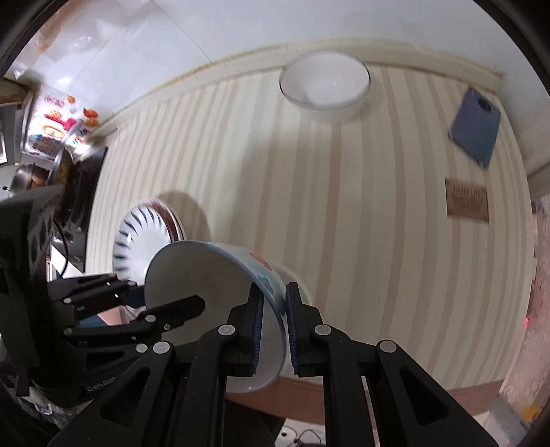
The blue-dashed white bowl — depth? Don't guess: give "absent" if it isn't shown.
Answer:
32.0 centimetres.
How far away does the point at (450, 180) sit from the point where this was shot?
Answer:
19.6 centimetres.
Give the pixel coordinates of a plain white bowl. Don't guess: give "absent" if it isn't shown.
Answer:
(324, 82)
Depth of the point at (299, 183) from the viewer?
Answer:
26.2 centimetres.
